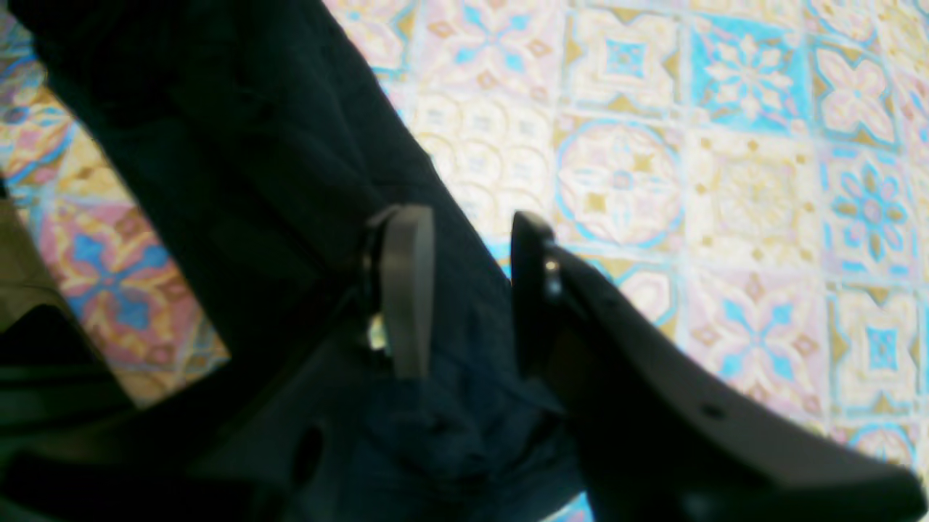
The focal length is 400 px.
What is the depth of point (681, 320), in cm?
23.3
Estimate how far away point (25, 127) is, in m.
0.213
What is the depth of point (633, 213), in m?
0.242
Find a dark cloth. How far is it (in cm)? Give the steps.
Location: (223, 96)
Edge pixels: (204, 308), (428, 157)
Apparent size = sqrt((428 - 204)^2 + (308 - 157)^2) = 270 px
Physical size ≈ 14.4 cm
Distance = focal length * physical size / apparent size = 400 * 14.4 / 270 = 21.3 cm
